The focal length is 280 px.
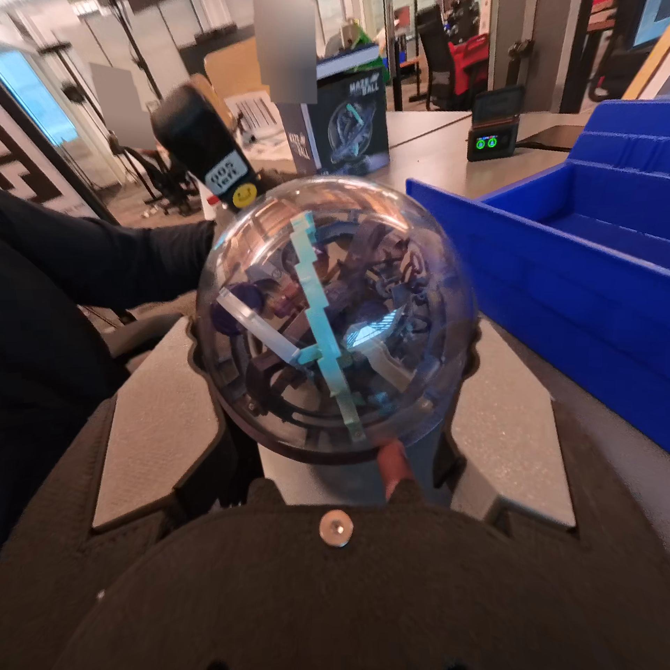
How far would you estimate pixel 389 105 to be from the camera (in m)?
4.299

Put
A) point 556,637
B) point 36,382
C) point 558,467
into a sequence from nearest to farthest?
point 556,637 < point 558,467 < point 36,382

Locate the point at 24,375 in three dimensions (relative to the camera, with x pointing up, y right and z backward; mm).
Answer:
(-36, -276, -250)

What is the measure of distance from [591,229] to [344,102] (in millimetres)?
471

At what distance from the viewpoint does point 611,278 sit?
5.23 inches

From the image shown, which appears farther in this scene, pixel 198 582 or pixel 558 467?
pixel 558 467

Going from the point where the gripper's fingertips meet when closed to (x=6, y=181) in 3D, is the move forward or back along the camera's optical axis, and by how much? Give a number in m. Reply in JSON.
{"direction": "forward", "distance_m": 0.394}

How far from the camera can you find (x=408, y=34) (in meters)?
4.955

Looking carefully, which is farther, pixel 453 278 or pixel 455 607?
pixel 453 278

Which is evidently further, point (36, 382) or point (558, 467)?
point (36, 382)

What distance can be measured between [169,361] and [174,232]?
1.242ft

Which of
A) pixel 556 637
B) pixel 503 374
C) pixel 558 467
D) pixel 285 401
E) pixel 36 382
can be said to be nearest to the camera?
pixel 556 637

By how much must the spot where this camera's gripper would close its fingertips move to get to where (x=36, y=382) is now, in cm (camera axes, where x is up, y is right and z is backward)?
(-5.7, -27.3, -10.5)

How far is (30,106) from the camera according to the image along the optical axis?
15.112 feet

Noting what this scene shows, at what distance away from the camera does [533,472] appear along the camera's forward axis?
63 mm

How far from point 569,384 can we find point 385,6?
2053mm

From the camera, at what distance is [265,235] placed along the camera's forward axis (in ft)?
0.400

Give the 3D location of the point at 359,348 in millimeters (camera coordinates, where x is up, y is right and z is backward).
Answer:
(-5, 10, -111)

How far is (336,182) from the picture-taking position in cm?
13.4

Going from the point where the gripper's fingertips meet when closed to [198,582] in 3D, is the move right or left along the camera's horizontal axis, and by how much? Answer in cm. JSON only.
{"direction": "left", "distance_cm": 2.1}

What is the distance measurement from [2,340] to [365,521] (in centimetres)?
34.9

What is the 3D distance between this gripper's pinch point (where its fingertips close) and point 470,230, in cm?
13.5

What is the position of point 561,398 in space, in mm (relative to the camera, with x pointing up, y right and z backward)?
(-42, 151, -187)

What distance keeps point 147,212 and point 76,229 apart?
506.3 centimetres

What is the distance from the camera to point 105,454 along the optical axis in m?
0.066

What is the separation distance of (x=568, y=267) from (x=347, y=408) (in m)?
0.143

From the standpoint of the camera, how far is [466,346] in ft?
0.392
